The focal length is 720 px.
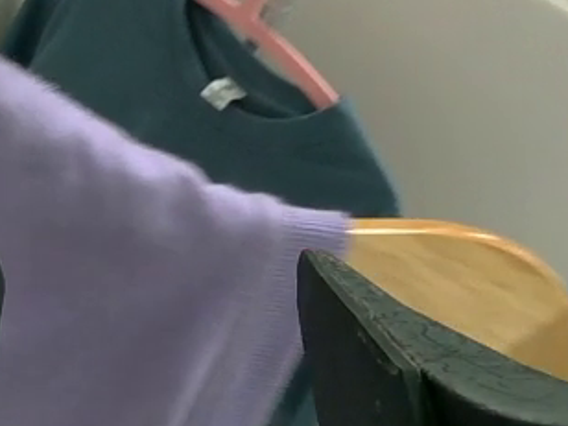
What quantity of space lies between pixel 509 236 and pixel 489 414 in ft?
2.382

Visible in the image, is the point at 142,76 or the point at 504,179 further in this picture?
the point at 504,179

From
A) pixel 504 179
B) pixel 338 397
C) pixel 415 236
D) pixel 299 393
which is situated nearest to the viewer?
pixel 338 397

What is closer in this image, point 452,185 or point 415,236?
point 415,236

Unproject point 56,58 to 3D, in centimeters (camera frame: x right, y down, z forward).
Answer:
(-22.6, -15.4, 68.9)

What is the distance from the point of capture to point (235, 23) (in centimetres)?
61.1

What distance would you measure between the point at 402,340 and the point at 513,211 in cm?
69.1

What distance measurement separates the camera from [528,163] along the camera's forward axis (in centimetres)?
74.0

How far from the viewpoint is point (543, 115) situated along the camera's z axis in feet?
2.378

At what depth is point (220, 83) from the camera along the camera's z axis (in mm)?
622

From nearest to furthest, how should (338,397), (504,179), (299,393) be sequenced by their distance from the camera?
(338,397) → (299,393) → (504,179)

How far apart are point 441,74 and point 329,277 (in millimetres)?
661

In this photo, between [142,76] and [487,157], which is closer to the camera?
[142,76]

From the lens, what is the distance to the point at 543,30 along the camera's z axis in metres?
0.708

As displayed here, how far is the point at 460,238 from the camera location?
0.196 metres

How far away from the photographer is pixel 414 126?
777 millimetres

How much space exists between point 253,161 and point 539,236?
0.311m

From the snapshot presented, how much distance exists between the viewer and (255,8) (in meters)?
0.598

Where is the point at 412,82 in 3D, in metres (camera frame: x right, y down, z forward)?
(0.130, -0.136, 0.767)

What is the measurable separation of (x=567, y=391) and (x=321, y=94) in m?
0.515

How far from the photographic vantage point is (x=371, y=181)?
1.892ft

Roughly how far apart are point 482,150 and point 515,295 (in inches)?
22.60

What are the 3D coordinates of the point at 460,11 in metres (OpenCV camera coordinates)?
(0.170, -0.198, 0.732)
